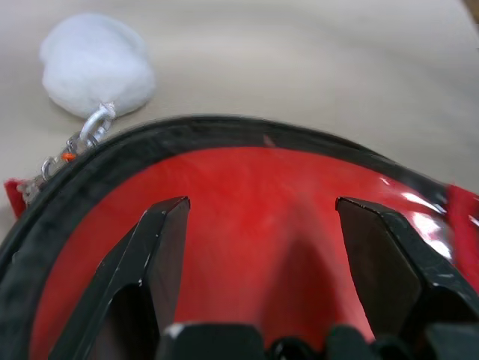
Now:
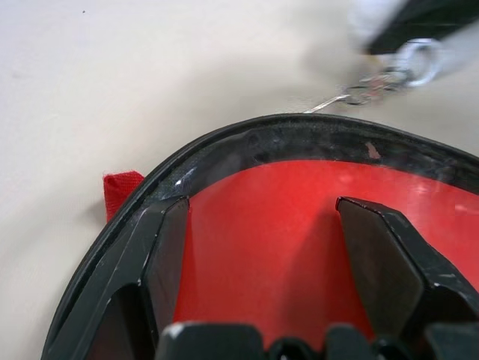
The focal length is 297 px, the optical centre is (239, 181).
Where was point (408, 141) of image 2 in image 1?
[297, 136]
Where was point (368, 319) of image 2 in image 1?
on the gripper
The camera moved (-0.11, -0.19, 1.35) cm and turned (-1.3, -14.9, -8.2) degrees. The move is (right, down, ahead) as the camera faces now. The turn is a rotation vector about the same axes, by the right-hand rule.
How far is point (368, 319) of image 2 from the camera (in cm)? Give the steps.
In image 1: it moves with the camera, so can't triangulate
Depth by eye ~ 7.8 cm
